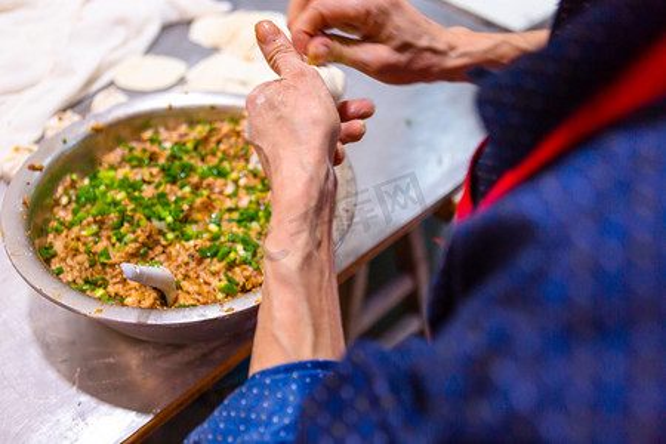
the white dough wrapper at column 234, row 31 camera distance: 737 mm
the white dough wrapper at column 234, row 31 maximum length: 110 mm
